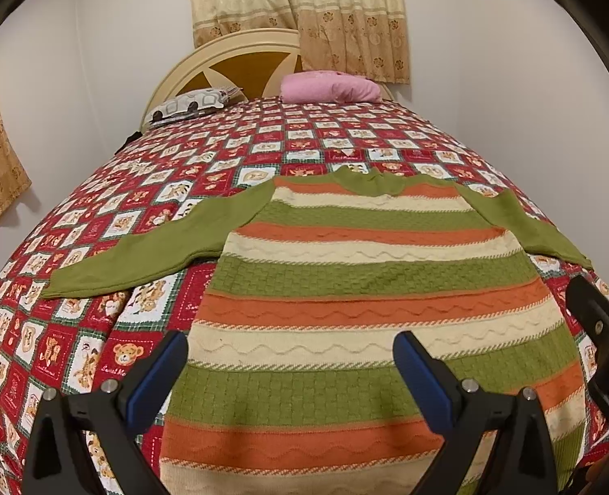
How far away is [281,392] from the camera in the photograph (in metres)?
0.163

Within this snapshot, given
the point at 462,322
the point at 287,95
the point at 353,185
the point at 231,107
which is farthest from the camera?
the point at 231,107

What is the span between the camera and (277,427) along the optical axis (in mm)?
142

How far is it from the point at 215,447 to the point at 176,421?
0.038 meters

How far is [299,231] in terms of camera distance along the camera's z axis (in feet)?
1.038

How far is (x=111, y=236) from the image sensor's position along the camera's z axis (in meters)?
0.360

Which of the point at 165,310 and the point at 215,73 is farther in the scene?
the point at 215,73

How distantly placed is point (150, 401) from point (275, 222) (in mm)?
285

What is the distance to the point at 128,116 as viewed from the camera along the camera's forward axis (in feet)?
4.553

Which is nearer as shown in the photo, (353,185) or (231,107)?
(353,185)

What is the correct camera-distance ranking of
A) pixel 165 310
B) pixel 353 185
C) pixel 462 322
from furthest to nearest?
pixel 353 185
pixel 165 310
pixel 462 322

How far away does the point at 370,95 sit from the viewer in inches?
43.03

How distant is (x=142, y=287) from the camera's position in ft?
0.871

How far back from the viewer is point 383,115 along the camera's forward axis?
0.888 m

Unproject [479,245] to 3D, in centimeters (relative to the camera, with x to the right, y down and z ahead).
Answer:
(23.7, -0.7, 27.9)

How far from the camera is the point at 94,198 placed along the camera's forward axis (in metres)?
0.524

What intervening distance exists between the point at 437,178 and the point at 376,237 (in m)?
0.235

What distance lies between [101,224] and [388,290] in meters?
0.541

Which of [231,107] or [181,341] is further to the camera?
[231,107]

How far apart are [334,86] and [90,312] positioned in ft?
4.264

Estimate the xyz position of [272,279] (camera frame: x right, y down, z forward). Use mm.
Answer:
(-32, 33, 251)

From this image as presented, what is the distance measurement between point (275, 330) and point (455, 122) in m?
2.196

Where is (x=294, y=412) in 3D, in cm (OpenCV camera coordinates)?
(-0.5, 11.7, 15.1)
